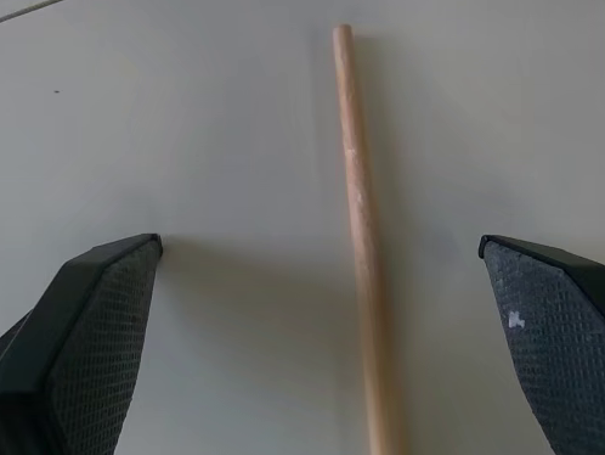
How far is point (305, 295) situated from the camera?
0.104 m

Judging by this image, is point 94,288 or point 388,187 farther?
point 388,187

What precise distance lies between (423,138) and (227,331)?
61 mm

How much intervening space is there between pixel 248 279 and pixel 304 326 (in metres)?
0.016

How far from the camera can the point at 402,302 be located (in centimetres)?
10.2

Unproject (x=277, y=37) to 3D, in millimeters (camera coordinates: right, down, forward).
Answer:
(-6, -46, 114)

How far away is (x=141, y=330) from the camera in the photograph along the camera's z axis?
8.8 cm

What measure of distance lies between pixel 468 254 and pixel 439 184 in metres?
0.017

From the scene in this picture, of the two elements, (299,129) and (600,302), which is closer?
(600,302)

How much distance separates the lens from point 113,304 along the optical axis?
7.5 centimetres

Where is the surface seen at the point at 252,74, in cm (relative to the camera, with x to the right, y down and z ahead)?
(-1.2, -3.6, 11.2)

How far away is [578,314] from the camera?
0.073m

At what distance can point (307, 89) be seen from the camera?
0.366 feet

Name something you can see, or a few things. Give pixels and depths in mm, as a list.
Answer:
- stick [358,237]: 105 mm

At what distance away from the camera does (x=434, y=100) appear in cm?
11.3

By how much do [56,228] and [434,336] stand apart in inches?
3.34

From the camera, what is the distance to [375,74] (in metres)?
0.113
